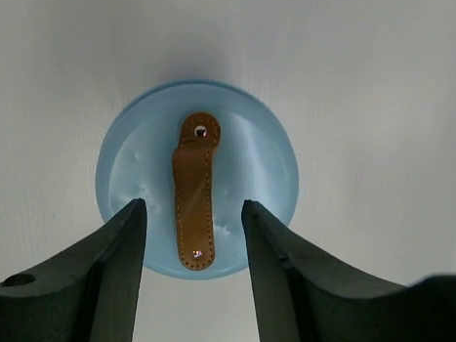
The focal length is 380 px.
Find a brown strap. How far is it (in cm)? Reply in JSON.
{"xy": [199, 135], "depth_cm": 18.0}
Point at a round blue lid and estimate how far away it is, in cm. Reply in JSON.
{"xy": [254, 166], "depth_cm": 18.6}
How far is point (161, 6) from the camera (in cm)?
32.4
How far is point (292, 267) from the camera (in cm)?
8.4
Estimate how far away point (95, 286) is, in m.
0.078
